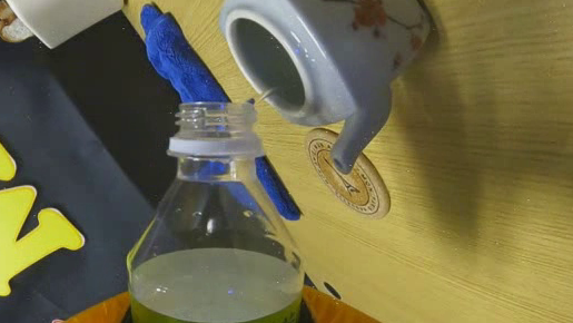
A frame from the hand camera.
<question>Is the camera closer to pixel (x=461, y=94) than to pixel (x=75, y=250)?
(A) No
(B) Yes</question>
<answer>(B) Yes</answer>
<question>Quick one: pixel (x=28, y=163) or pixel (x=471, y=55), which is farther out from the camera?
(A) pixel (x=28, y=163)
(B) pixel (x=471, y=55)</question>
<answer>(A) pixel (x=28, y=163)</answer>
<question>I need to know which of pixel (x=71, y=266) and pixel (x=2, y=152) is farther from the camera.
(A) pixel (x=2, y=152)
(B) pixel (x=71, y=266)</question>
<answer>(B) pixel (x=71, y=266)</answer>
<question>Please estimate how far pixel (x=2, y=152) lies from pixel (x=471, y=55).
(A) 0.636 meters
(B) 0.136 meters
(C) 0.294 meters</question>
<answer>(A) 0.636 meters</answer>
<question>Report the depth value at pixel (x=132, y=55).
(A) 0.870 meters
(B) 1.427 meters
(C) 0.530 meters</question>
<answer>(C) 0.530 meters</answer>
